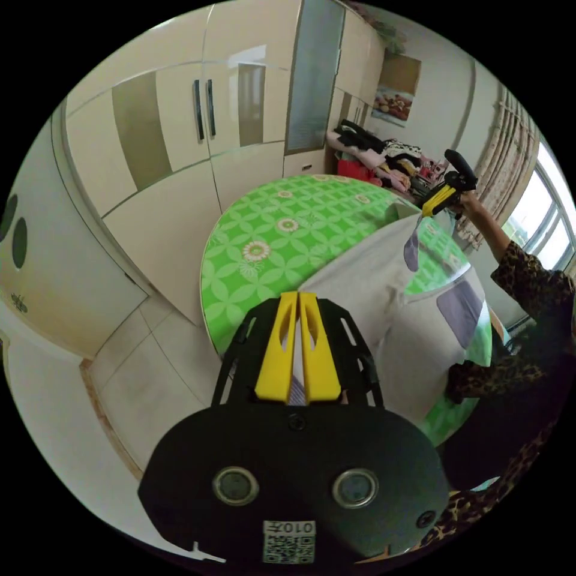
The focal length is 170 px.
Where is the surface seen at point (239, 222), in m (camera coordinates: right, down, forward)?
(-0.197, -0.270, 0.594)

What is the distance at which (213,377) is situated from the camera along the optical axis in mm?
1068

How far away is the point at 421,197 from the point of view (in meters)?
1.529

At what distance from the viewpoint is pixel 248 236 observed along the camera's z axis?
558mm

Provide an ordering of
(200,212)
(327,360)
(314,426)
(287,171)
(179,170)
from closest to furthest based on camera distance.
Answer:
(314,426) → (327,360) → (179,170) → (200,212) → (287,171)

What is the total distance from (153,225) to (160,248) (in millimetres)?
129

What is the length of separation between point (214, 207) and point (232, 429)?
104.1 centimetres

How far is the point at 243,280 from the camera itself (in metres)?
0.468

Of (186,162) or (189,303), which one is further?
(189,303)

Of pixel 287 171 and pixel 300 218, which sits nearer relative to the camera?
pixel 300 218

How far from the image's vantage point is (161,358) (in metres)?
1.059

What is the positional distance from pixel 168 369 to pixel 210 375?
0.369 m

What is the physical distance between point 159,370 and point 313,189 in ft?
5.443

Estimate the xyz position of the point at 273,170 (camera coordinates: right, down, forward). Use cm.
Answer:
(-12.6, -86.0, 99.4)

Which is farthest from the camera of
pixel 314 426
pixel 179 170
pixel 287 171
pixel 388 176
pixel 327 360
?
pixel 388 176

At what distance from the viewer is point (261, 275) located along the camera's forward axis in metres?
0.483

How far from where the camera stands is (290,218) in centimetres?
63.2

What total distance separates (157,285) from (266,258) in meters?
0.723

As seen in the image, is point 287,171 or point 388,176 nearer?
point 287,171

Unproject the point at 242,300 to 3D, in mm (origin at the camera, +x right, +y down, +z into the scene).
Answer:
(-129, 19, 438)

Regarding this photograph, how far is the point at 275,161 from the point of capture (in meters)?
0.955

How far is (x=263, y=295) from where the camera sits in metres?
0.451

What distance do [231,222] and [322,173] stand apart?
1.295m
